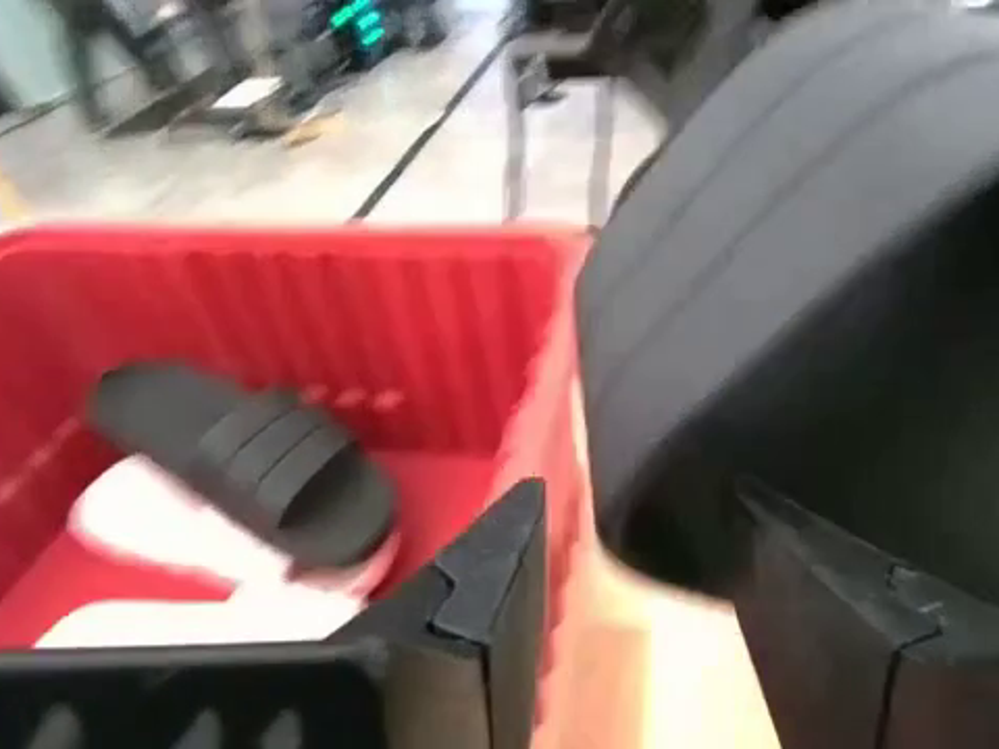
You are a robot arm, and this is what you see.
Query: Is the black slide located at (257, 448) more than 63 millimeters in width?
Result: yep
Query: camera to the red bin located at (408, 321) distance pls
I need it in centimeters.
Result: 47.3 centimeters
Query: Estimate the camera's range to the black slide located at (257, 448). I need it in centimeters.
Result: 42.6 centimeters
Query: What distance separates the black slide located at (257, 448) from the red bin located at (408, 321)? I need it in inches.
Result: 5.1 inches
